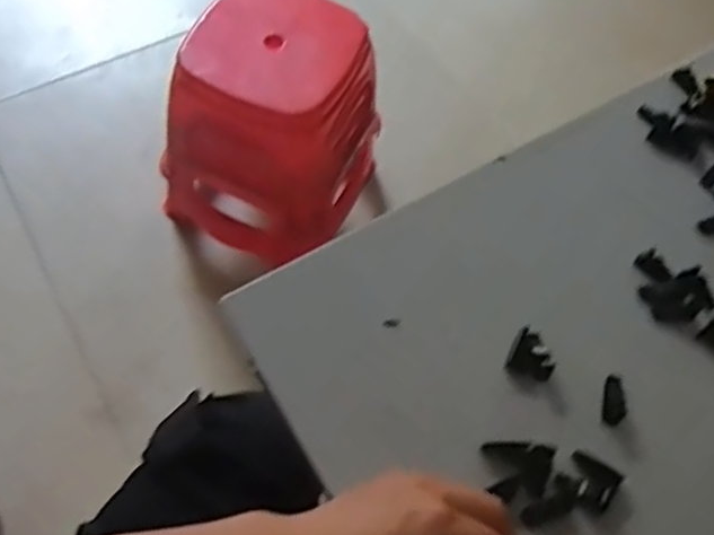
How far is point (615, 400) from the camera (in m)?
0.443
